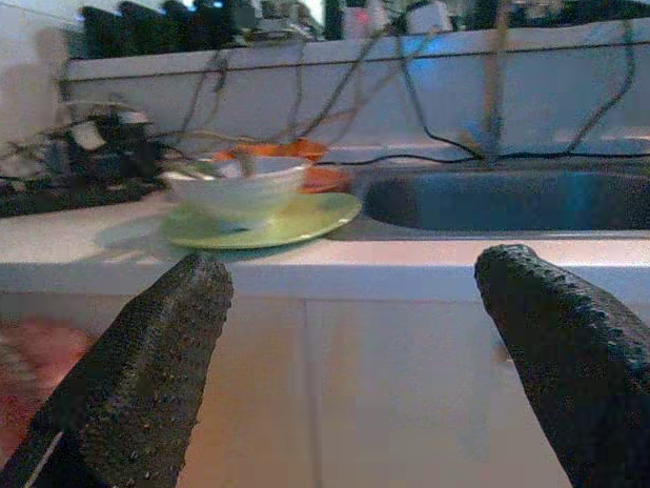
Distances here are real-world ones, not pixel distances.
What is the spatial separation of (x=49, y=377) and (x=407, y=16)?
0.755 m

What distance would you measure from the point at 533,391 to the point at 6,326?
540 mm

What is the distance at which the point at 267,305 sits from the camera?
0.417 metres

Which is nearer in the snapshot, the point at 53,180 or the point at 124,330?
the point at 124,330

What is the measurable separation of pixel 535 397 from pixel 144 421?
0.070 meters

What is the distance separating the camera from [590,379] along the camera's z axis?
6.5cm

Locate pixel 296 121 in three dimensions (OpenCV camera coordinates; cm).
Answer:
(-5.7, -24.1, 84.0)

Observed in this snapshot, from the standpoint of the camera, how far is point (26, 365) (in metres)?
0.407

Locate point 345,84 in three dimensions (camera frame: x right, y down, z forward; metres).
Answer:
(0.039, -0.301, 0.805)

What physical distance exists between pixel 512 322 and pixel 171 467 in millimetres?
71

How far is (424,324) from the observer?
1.303ft

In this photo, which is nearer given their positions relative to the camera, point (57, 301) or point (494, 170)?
point (57, 301)

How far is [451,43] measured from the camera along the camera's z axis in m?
0.749

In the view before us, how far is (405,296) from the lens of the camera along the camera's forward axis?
0.383m

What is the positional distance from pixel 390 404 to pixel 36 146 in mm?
799

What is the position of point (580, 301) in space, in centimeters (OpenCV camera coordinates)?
(4.3, 1.0, 7.2)

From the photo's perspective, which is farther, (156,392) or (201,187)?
(201,187)

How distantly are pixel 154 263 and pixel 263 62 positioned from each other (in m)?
0.537

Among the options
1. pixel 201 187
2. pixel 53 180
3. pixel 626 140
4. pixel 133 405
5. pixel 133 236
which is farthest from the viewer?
pixel 626 140

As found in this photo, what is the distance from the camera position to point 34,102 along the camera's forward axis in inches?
32.49

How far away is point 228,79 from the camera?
32.70 inches

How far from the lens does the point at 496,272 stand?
0.099 metres

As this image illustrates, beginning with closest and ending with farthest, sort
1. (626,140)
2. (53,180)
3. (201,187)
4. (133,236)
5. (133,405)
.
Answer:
(133,405) < (201,187) < (133,236) < (53,180) < (626,140)
